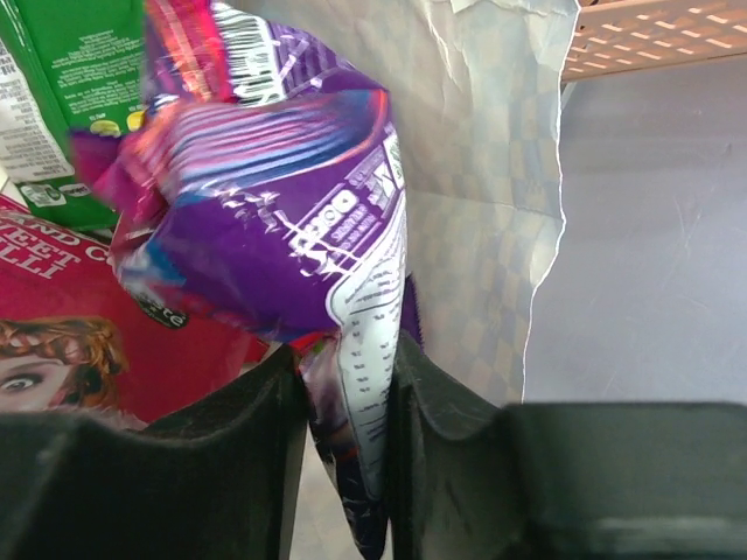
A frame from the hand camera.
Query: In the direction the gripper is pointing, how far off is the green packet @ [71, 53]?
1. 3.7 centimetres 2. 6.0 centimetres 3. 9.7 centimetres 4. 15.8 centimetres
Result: 4
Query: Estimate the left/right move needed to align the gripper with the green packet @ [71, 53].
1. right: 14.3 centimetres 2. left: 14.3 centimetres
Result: 2
